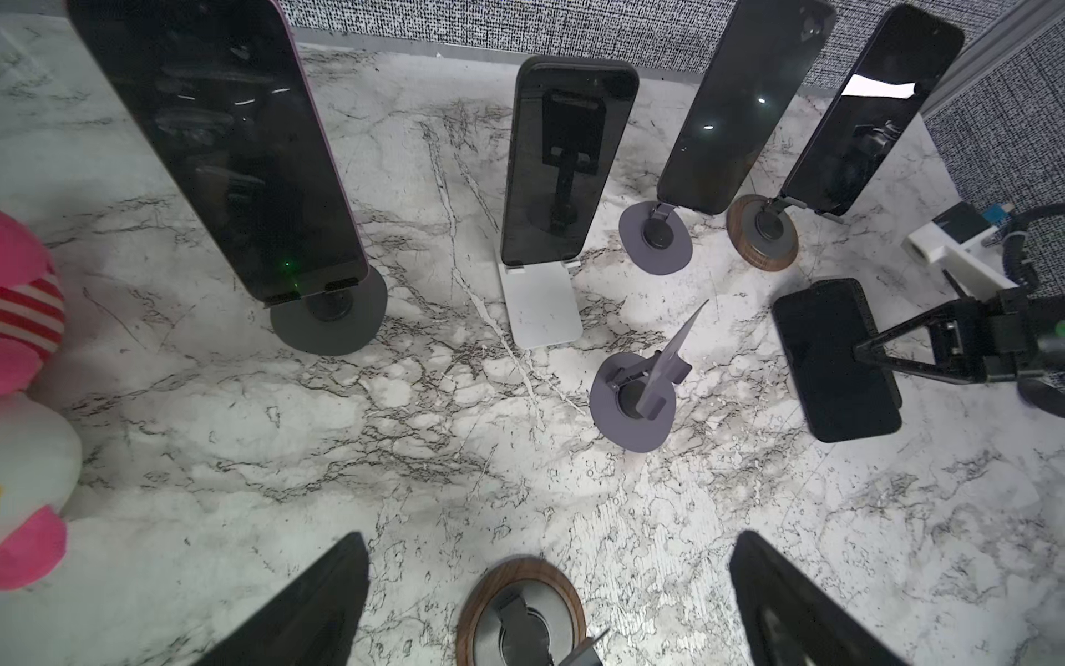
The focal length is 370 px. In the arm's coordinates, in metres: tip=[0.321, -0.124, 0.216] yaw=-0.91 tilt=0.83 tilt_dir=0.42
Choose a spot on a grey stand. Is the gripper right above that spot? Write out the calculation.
Grey stand: at (327, 324)
Going straight down, the gripper lands at: (478, 504)
Gap right in the image ≈ -0.126 m
Gap up in the image ≈ 0.127 m
Image right, in the arm's axes = (cos(yaw), sin(yaw)) = (cos(-0.91), sin(-0.91)) = (0.614, -0.790)
Image up, in the arm's axes = (-sin(yaw), cos(yaw)) = (0.790, 0.614)
Move = gap right × image right + gap up × image up = -0.126 × (0.614, -0.790) + 0.127 × (0.790, 0.614) = (0.023, 0.178) m
Target = tip + move = (0.321, -0.124) + (0.023, 0.178) = (0.344, 0.054) m
Length of the move = √(0.023² + 0.178²) = 0.179 m
Lined up (within 0.02 m)? 0.179 ≥ 0.02, so no
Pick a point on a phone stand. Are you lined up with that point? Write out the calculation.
Phone stand: at (627, 382)
Going straight down, the gripper lands at: (478, 504)
Gap right in the image ≈ 0.124 m
Gap up in the image ≈ 0.091 m
Image right, in the arm's axes = (cos(yaw), sin(yaw)) = (cos(-0.91), sin(-0.91)) = (0.614, -0.790)
Image up, in the arm's axes = (-sin(yaw), cos(yaw)) = (0.790, 0.614)
Move = gap right × image right + gap up × image up = 0.124 × (0.614, -0.790) + 0.091 × (0.790, 0.614) = (0.148, -0.042) m
Target = tip + move = (0.321, -0.124) + (0.148, -0.042) = (0.469, -0.166) m
Length of the move = √(0.148² + (-0.042)²) = 0.154 m
Lined up (within 0.02 m)? 0.154 ≥ 0.02, so no
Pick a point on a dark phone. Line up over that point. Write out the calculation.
Dark phone: at (774, 35)
Going straight down, the gripper lands at: (478, 504)
Gap right in the image ≈ 0.175 m
Gap up in the image ≈ 0.289 m
Image right, in the arm's axes = (cos(yaw), sin(yaw)) = (cos(-0.91), sin(-0.91)) = (0.614, -0.790)
Image up, in the arm's axes = (-sin(yaw), cos(yaw)) = (0.790, 0.614)
Move = gap right × image right + gap up × image up = 0.175 × (0.614, -0.790) + 0.289 × (0.790, 0.614) = (0.336, 0.039) m
Target = tip + move = (0.321, -0.124) + (0.336, 0.039) = (0.657, -0.085) m
Length of the move = √(0.336² + 0.039²) = 0.338 m
Lined up to begin with (within 0.02 m)? 0.338 ≥ 0.02, so no
